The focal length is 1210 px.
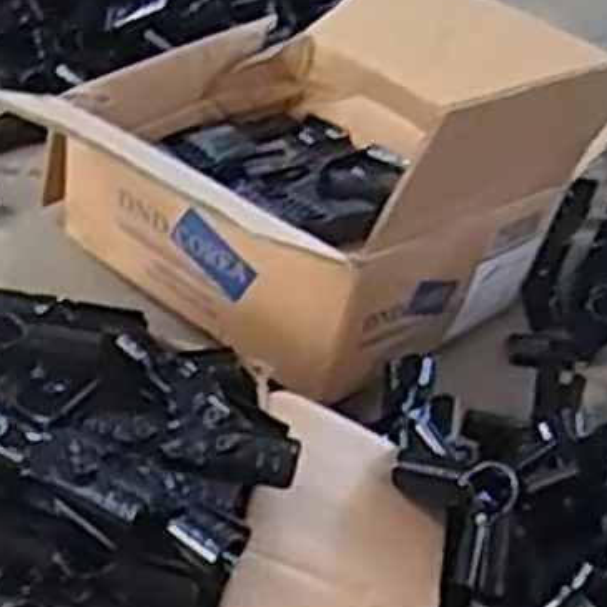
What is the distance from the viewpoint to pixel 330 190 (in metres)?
1.09

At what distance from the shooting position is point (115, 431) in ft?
2.46

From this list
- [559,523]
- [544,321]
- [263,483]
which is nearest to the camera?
[263,483]

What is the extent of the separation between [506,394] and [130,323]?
1.352 ft

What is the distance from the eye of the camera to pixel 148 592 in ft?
2.21

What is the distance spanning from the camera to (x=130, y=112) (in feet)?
3.59

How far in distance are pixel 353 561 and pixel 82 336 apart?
8.80 inches

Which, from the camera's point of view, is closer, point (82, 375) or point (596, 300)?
point (82, 375)

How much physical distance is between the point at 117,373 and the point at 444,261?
0.964 ft

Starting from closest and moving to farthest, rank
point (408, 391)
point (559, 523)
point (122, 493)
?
1. point (122, 493)
2. point (559, 523)
3. point (408, 391)

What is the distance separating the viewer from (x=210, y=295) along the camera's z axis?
0.98m

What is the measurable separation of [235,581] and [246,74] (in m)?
0.59

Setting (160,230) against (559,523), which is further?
(160,230)

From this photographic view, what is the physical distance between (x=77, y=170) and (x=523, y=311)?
421 mm

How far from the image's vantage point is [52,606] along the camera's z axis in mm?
668

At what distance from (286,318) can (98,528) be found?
0.954 ft

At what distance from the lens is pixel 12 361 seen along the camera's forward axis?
77.1cm

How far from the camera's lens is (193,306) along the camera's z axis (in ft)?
3.34

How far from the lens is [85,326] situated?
0.80m

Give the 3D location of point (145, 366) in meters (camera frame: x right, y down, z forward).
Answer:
(-0.105, 0.042, 0.803)

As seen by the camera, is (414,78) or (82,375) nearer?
(82,375)

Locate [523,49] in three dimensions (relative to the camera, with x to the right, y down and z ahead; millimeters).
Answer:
(206, -243, 1196)

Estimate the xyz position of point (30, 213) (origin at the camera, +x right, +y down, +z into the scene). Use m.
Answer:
(-0.258, -0.085, 1.131)
